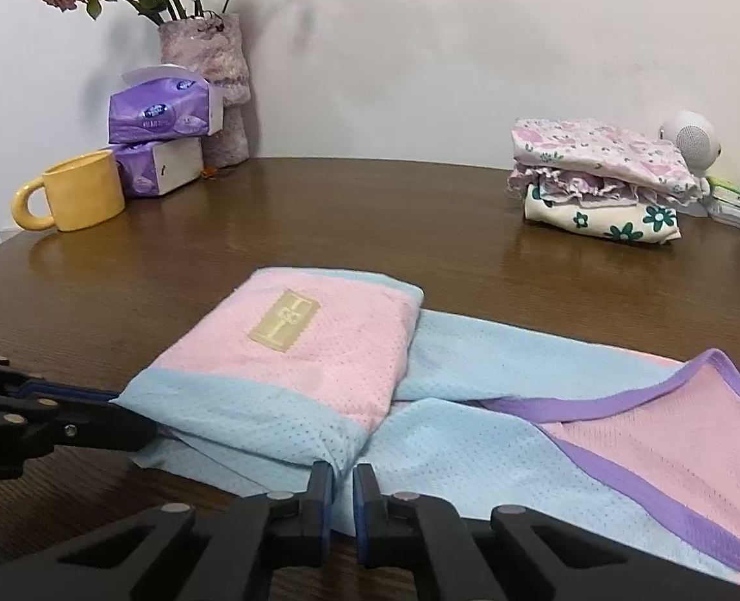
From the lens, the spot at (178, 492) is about 174 mm away.
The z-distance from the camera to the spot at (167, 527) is 67 mm.
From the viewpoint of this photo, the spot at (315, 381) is 201 mm away.
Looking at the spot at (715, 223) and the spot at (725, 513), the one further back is the spot at (715, 223).
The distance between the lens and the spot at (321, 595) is 136 mm.
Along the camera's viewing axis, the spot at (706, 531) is 138 mm out.
